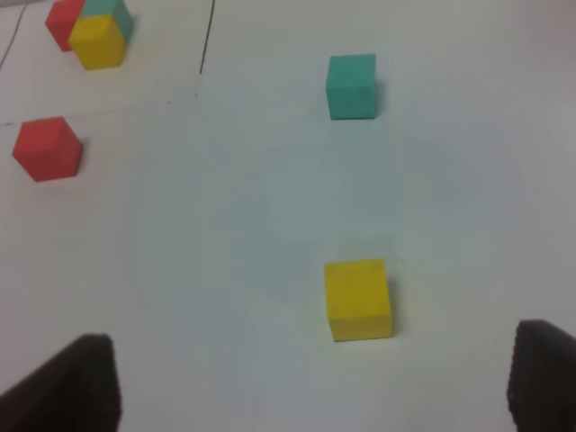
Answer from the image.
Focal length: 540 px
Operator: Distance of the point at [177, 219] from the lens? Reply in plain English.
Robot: The point at [177, 219] appears at a camera distance of 46.5cm.
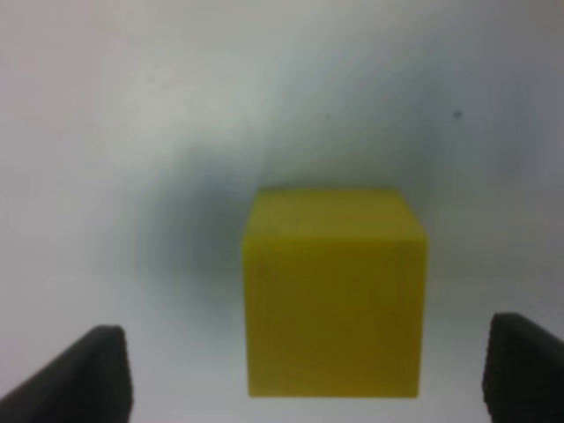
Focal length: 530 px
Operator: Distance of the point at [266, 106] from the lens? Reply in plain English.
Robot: The point at [266, 106] appears at a camera distance of 14.9cm.
